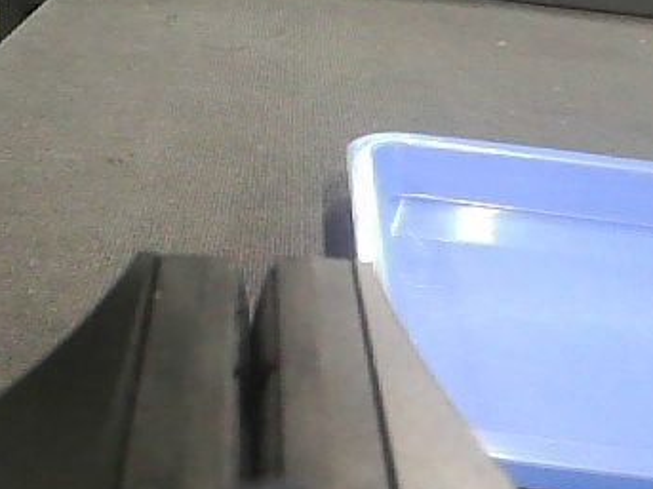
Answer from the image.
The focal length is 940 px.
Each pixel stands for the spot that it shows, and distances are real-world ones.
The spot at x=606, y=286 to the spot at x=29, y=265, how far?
roughly 273 millimeters
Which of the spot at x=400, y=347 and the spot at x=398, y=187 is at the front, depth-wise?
the spot at x=400, y=347
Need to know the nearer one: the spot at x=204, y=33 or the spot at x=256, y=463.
the spot at x=256, y=463
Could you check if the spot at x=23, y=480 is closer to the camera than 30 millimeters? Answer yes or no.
no
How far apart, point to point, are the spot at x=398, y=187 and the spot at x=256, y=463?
roughly 447 millimeters
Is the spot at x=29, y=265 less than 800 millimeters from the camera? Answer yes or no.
yes
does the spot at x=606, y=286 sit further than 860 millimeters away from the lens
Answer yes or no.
no
